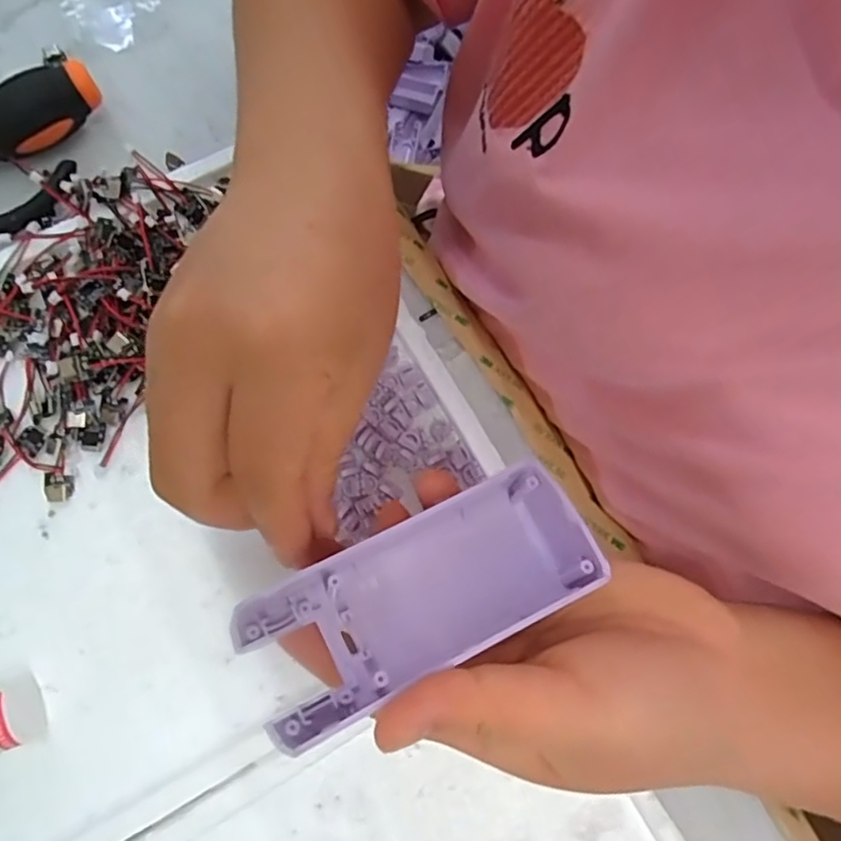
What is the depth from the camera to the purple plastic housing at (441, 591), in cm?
19.2
